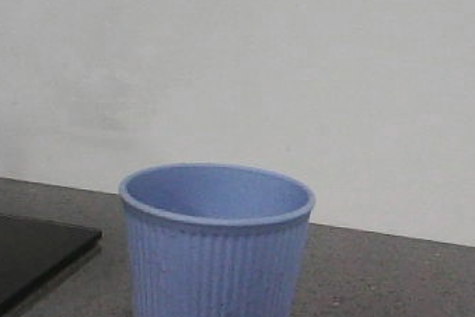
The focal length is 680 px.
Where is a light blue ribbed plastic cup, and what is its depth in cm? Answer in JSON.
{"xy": [217, 230], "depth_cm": 25.2}
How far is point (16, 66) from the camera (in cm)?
59.9
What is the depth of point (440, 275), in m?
0.497
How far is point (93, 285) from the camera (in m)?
0.438
